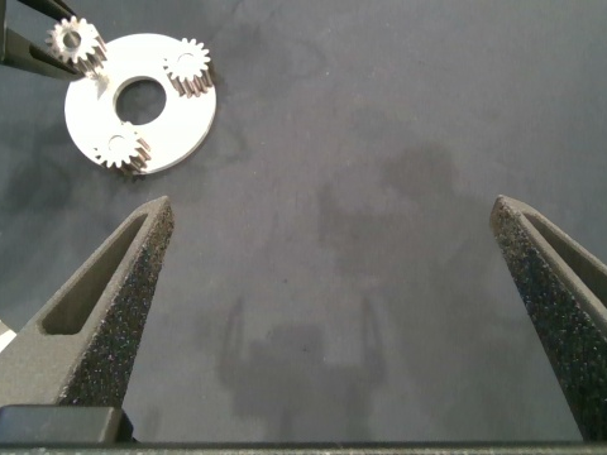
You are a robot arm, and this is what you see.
> What is the true 3D distance from the held gear at pixel (75, 41) to the point at (86, 228)? No need to be exact.
I get 6 inches.
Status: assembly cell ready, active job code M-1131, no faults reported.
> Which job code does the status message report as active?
The active job code is M-1131.
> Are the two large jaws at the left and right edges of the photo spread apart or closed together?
The two large jaws are spread apart.
> Roughly how far is the point at (46, 111) from the disc at pixel (181, 127) in the actual scene? No need to be exact.
approx 5 inches
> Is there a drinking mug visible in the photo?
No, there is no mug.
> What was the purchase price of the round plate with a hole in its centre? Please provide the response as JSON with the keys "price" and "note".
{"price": null, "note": "The price cannot be determined from the photo."}
